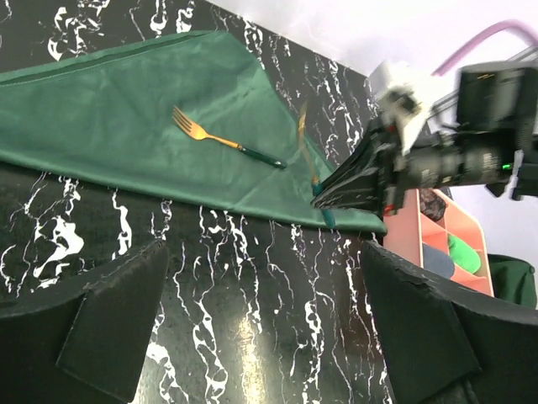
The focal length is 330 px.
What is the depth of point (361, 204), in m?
0.383
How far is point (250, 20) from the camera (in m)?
0.599
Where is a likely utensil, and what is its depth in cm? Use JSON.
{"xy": [301, 114], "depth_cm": 59.4}
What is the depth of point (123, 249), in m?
0.340
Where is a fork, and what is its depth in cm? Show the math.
Pixel: (187, 125)
Edge pixels: (173, 116), (265, 163)
Size in the image = √((265 - 173)² + (163 - 116)²) = 103 px
Actual size ≈ 14.8 cm
Depth = focal length · actual size / size in the image = 330 · 14.8 / 103 = 47.4 cm
